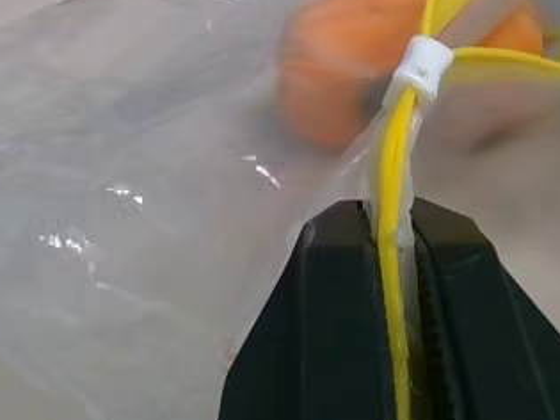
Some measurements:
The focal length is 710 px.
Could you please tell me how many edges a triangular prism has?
Nine edges
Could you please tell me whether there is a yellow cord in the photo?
Yes, there is.
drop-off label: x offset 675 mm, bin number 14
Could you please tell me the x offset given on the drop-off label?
675 mm
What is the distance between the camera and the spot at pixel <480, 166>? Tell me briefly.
The spot at pixel <480, 166> appears at a camera distance of 17.9 centimetres.
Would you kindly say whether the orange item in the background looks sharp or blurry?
It looks blurry.
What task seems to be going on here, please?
Gripping a clear bag's drawstring
